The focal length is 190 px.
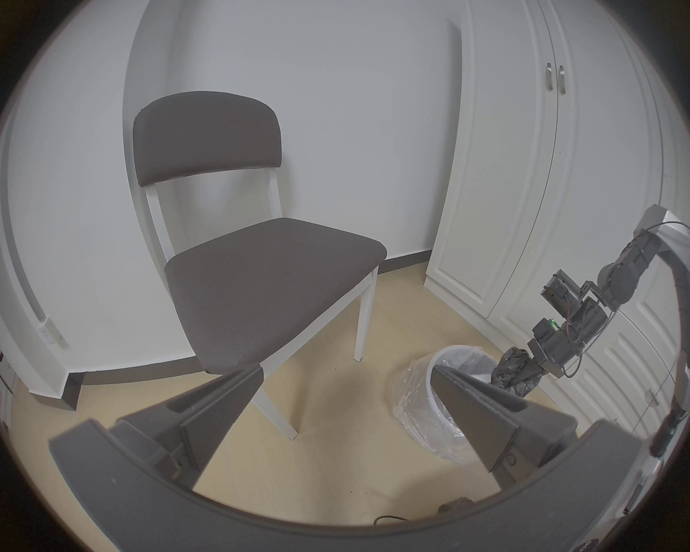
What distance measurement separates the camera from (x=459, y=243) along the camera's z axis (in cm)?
74.7

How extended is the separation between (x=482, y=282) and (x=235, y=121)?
3.315 feet

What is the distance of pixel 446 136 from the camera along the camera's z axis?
0.794 m

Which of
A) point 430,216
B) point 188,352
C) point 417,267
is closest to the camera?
point 188,352

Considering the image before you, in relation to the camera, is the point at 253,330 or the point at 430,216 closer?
the point at 253,330

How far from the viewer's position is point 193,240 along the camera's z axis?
1.819 ft

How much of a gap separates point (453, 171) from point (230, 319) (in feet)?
3.047

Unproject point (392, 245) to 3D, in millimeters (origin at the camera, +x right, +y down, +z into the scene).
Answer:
(272, -178, 1039)

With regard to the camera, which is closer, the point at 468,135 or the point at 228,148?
the point at 228,148

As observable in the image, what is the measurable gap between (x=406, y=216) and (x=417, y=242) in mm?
225

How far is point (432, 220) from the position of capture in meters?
1.086

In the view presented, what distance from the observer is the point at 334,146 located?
0.627 meters

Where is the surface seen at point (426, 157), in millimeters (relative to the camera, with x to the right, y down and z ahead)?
(431, -625, 823)

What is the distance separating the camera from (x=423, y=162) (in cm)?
83.1

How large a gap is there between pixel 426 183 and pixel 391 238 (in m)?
0.372

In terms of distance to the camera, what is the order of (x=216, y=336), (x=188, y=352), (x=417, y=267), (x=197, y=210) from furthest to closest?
(x=417, y=267)
(x=197, y=210)
(x=188, y=352)
(x=216, y=336)

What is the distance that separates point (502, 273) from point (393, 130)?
2.485 feet

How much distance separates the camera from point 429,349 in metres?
0.673

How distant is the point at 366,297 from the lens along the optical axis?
1.541 ft

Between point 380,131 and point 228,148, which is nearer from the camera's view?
point 228,148

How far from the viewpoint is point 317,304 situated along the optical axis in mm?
243

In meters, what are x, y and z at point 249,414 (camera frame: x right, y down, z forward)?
(-0.287, 0.414, 0.440)
